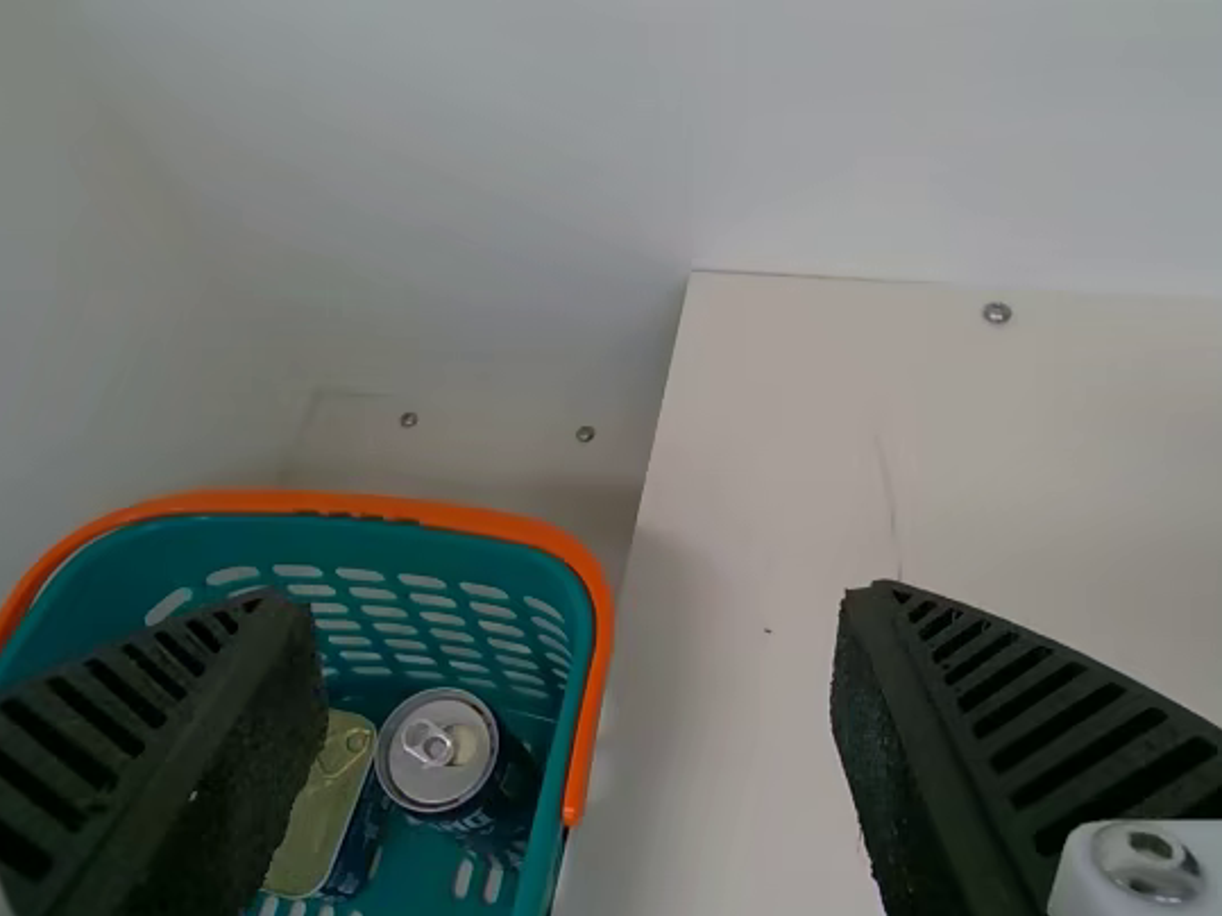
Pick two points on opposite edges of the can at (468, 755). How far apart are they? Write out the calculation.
Actual size: about 5.4 cm
Endpoints: (434, 828), (490, 711)
Size in pixels = sqrt((490 - 434)^2 + (828 - 711)^2) = 130 px
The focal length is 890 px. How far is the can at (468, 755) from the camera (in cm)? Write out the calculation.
Distance = focal length * actual size / size in pixels = 890 * 5.4 / 130 = 37.0 cm
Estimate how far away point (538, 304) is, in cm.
56.1
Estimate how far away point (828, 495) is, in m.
0.433
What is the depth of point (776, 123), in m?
0.418
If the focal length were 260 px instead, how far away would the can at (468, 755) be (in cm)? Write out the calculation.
Distance = focal length * actual size / size in pixels = 260 * 5.4 / 130 = 10.8 cm
